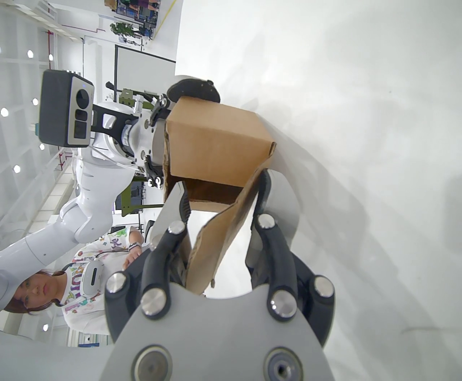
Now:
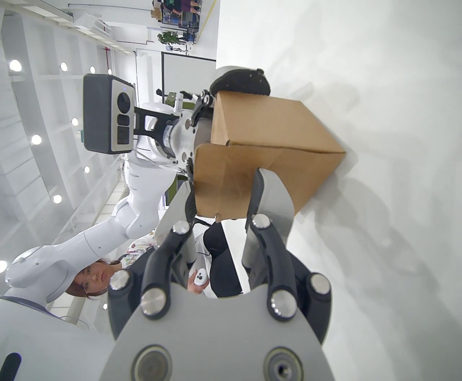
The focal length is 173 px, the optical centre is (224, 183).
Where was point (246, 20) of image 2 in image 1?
[205, 39]
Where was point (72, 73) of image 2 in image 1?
[5, 56]
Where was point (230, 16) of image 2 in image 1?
[191, 30]
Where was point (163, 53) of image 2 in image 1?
[117, 46]
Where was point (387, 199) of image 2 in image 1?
[296, 191]
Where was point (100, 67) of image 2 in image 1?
[40, 51]
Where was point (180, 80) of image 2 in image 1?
[134, 76]
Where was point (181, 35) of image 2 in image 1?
[136, 28]
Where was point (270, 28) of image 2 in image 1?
[224, 53]
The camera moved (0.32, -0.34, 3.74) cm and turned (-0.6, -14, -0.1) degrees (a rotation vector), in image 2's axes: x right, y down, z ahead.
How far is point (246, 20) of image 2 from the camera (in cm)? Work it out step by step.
Match in image 1: (205, 39)
Lens distortion: too large to triangulate
Depth by eye: about 26.5 cm
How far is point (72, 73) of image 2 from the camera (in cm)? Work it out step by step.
Match in image 1: (5, 56)
Lens distortion: too large to triangulate
Depth by eye: about 461.7 cm
